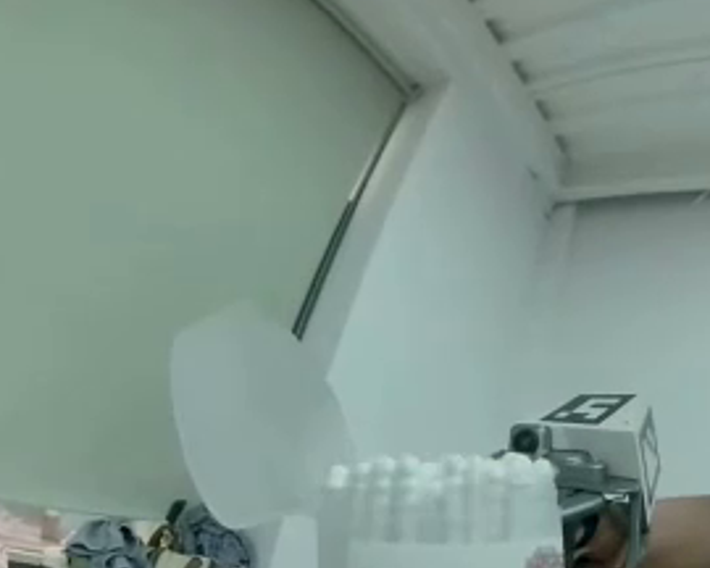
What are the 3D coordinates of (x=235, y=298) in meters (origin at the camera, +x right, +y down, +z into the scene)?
(-0.394, 0.038, 1.366)

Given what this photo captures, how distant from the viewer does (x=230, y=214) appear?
4.538 ft

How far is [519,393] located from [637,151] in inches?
58.31

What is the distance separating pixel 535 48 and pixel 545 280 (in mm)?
1155

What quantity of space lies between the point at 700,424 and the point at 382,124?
1842 mm

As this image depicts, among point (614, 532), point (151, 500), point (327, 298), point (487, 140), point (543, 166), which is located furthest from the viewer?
point (543, 166)

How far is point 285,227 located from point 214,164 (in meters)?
0.315

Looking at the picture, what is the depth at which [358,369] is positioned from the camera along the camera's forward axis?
4.295 ft

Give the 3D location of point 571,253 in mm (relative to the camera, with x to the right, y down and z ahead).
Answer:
(1147, -219, 1994)

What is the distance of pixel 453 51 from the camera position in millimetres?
1680

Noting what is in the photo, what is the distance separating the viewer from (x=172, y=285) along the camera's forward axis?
1.255 m

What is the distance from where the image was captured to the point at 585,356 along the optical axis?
1644 mm

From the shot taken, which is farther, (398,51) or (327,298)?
(398,51)

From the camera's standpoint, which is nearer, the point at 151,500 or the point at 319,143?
the point at 151,500

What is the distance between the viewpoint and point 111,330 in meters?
1.136

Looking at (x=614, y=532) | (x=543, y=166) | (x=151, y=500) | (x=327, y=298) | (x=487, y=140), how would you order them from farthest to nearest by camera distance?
1. (x=543, y=166)
2. (x=487, y=140)
3. (x=327, y=298)
4. (x=151, y=500)
5. (x=614, y=532)

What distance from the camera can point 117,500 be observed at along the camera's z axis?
105.5 cm

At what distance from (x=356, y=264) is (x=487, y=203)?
30.55 inches

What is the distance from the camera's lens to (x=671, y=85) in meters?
1.461

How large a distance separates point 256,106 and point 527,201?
1376mm

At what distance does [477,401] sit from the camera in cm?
165.8

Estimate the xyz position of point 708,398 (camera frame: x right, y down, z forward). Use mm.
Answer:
(1401, 374, 1142)

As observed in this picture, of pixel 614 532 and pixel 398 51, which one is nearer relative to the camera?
pixel 614 532
